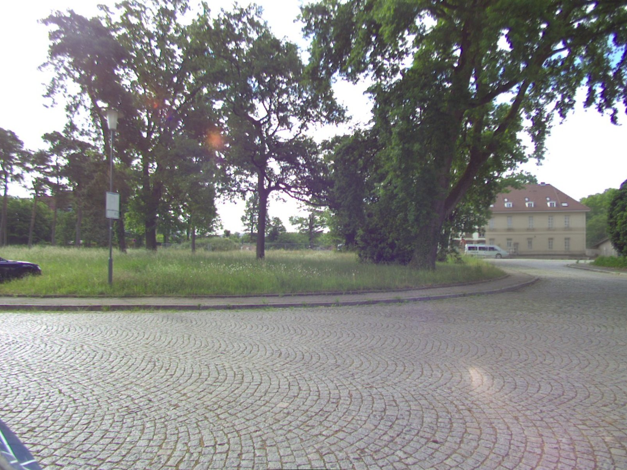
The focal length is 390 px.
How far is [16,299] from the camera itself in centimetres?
1050

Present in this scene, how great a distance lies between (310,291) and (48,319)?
22.1ft

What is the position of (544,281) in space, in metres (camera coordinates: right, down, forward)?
(11.03, 2.15, 18.88)

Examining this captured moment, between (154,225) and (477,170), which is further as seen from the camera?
(154,225)

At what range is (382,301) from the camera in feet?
36.4

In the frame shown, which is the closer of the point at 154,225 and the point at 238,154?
the point at 238,154

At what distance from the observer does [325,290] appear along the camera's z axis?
12269 mm

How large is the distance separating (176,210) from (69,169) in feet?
115

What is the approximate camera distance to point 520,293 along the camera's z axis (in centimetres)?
1399

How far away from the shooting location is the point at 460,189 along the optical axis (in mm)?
20427

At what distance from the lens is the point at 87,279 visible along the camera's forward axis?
39.4 feet

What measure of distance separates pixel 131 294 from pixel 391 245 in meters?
20.3

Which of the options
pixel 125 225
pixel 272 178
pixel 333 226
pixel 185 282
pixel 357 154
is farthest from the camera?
pixel 333 226

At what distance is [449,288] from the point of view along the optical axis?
14305 millimetres

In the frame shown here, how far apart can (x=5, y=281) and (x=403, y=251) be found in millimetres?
21181

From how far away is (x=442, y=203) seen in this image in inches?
759

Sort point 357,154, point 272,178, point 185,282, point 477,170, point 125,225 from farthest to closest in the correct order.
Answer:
point 125,225, point 272,178, point 477,170, point 357,154, point 185,282

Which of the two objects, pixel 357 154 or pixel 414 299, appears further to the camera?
pixel 357 154

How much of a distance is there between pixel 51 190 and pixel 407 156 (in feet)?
280

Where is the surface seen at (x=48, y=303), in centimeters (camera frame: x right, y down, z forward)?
(-678, 170, 987)

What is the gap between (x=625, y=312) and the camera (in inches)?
357

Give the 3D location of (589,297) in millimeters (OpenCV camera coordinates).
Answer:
(8393, 1858, 12043)

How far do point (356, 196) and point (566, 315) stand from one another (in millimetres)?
11497
